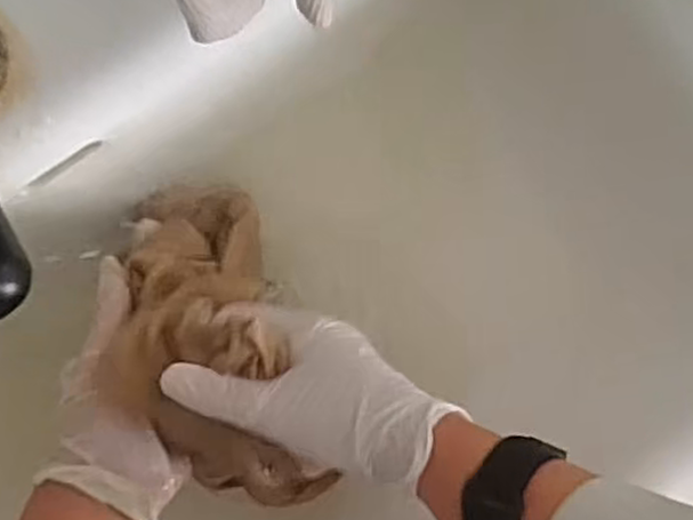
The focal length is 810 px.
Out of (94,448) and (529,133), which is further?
(529,133)

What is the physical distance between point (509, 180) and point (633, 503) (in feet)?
0.845

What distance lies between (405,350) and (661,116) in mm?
230

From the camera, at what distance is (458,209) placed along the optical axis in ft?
1.798

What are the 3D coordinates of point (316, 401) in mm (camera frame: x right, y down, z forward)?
(-11, 66, 396)

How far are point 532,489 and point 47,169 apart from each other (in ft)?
0.944

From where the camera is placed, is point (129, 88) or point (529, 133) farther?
point (529, 133)

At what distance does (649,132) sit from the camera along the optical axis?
0.480 meters

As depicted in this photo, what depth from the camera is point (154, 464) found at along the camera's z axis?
444mm

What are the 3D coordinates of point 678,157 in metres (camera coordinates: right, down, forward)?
(0.205, -0.063, 0.469)

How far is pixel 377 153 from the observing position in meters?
0.548

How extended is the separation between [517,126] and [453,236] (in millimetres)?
87

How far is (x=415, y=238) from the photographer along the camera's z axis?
1.823ft

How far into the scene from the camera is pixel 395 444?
37.8cm

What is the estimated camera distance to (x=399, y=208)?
0.554 metres

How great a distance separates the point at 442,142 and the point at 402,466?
0.242 m

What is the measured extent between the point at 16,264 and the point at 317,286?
276 millimetres

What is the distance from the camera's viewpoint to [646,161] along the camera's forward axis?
0.485m

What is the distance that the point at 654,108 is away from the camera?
47.2cm

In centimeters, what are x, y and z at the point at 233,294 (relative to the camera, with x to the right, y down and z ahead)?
(-5.8, 1.8, 46.7)
